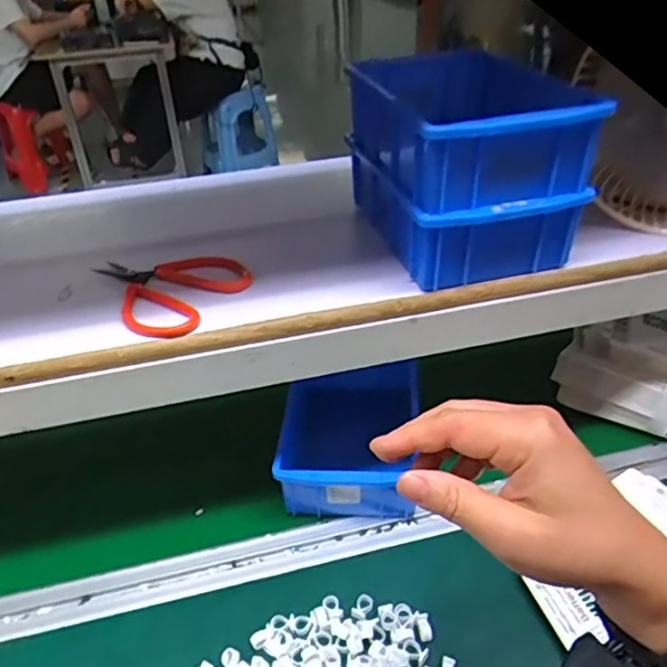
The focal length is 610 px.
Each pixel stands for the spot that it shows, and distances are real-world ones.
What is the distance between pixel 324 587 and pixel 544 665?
0.567 feet

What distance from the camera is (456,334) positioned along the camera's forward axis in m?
0.547

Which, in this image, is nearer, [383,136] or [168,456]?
[383,136]

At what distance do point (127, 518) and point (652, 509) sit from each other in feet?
2.156

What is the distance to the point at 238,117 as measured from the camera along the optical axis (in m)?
2.754

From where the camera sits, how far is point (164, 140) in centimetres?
262.0

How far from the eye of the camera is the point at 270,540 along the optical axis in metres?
0.541

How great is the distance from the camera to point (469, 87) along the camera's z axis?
0.536 m

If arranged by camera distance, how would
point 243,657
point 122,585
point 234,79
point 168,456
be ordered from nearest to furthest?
point 243,657 → point 122,585 → point 168,456 → point 234,79

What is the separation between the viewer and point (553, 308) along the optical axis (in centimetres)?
48.3

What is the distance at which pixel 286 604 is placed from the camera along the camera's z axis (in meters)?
0.485

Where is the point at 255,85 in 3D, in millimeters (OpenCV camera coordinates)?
(-338, -1074, 2629)

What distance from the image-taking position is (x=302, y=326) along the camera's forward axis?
0.434 m

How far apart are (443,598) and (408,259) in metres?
0.266

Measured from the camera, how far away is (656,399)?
0.590 metres

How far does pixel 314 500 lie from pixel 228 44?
2416mm

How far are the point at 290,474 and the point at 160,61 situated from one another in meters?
2.320

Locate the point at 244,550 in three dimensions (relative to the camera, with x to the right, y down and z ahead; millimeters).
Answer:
(-79, 193, 539)

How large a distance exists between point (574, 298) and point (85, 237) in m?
0.480

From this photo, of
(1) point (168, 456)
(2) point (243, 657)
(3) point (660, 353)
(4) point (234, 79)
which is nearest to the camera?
(2) point (243, 657)

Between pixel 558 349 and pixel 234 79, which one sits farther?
pixel 234 79

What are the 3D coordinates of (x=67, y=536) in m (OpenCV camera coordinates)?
(-0.368, 0.281, 0.840)

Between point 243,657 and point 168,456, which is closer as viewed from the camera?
point 243,657
